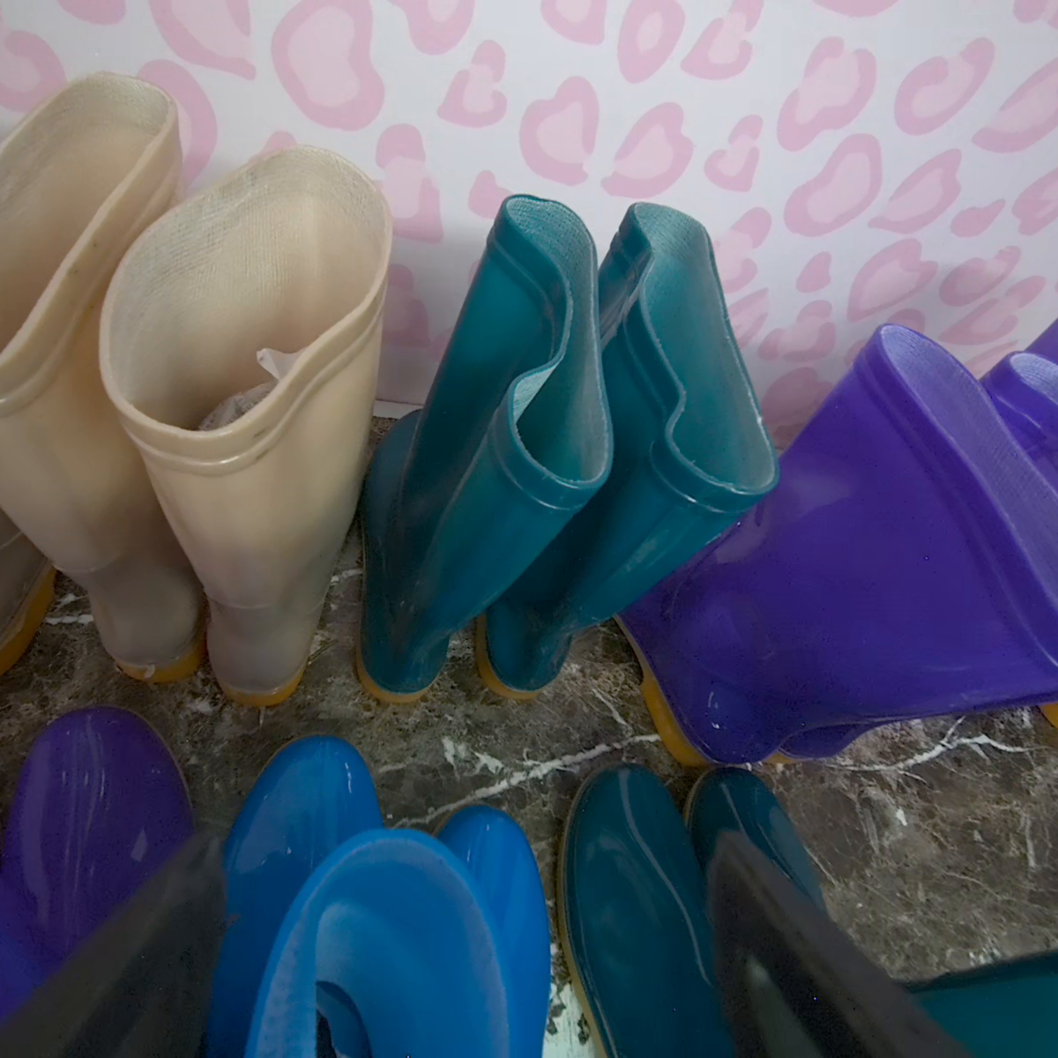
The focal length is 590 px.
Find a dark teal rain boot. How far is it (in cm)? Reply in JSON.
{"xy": [491, 465], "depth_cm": 20.2}
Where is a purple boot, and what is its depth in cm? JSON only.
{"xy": [908, 589], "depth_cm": 26.8}
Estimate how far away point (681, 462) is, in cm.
19.9
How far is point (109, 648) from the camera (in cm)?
34.2
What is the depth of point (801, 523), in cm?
32.5
